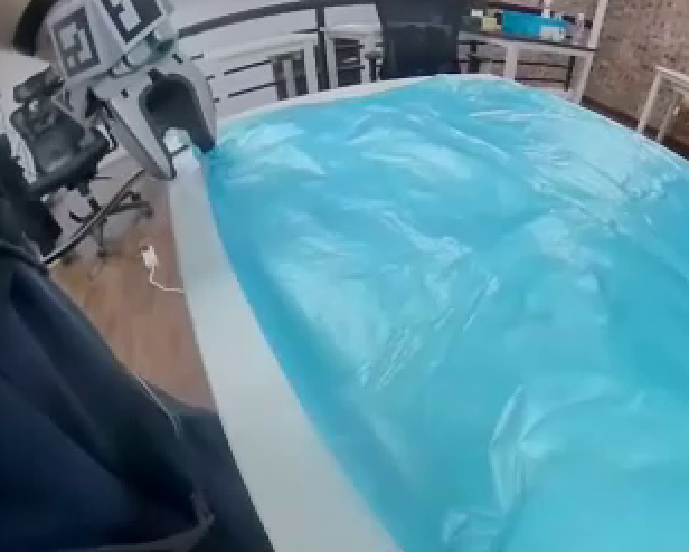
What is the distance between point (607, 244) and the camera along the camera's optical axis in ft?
0.631

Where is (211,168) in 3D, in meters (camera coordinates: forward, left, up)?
(0.370, 0.138, 0.114)

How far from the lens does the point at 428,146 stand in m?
0.334

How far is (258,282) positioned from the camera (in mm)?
212

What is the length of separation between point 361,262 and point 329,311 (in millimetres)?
42

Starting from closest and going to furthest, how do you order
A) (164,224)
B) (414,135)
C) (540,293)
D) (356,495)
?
(356,495) < (540,293) < (414,135) < (164,224)

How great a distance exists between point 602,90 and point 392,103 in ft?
14.249

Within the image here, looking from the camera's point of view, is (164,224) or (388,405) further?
(164,224)

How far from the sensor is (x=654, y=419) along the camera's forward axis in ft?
0.323

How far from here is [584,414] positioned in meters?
0.110

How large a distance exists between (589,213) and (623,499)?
8.50 inches

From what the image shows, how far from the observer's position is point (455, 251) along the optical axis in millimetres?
204

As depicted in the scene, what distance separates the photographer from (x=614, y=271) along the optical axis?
0.564 ft

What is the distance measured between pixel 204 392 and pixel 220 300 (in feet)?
3.582

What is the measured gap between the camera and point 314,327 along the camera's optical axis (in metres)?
0.176

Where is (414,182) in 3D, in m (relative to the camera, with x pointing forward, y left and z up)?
(0.277, -0.053, 0.077)

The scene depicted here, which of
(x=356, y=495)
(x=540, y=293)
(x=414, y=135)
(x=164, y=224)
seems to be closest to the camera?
(x=356, y=495)

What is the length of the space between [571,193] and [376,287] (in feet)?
0.632

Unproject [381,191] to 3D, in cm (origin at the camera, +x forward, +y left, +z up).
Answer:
(27.2, -2.7, 6.6)

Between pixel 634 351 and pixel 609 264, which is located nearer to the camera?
pixel 634 351

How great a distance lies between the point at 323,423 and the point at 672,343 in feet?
0.610

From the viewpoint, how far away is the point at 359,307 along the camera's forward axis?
0.596 feet

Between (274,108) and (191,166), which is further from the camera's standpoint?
(274,108)
